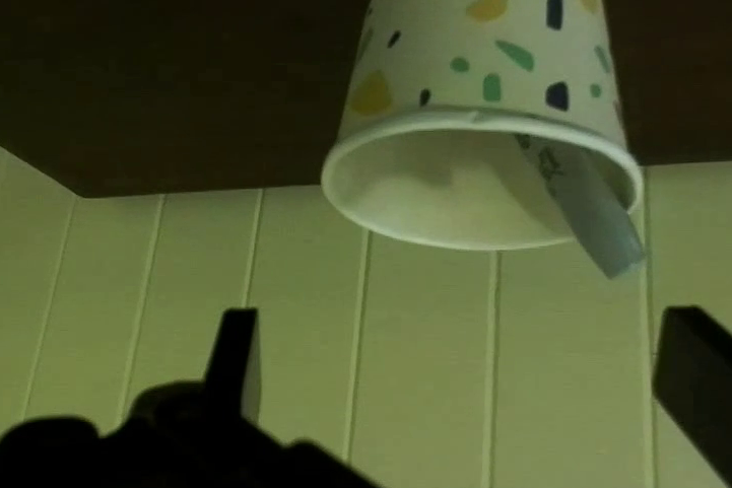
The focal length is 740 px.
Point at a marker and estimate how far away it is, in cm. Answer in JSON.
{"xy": [596, 217], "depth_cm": 21.0}
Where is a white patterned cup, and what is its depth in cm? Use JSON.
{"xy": [482, 22], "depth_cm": 19.1}
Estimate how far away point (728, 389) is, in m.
0.134
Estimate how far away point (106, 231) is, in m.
0.574
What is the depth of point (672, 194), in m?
0.429
